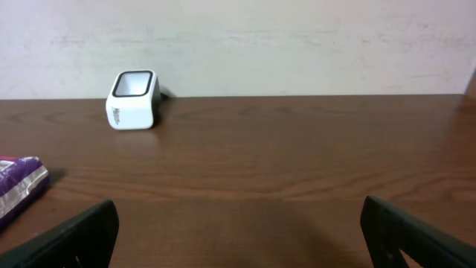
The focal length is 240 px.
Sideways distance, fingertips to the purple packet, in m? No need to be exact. Left 0.27 m
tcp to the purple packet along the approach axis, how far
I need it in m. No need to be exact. 0.19 m
